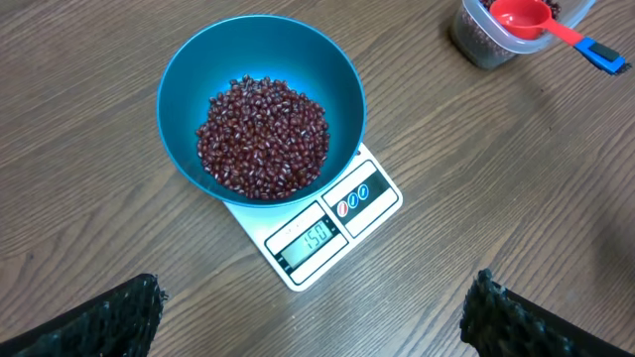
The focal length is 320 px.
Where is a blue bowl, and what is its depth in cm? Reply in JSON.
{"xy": [256, 45], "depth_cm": 30.1}
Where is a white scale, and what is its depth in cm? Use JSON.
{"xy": [308, 232], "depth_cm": 32.3}
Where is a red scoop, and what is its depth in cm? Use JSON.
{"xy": [523, 15], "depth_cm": 38.3}
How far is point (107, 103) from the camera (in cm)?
34.9
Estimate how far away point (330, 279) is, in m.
0.333
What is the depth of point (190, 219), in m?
0.330
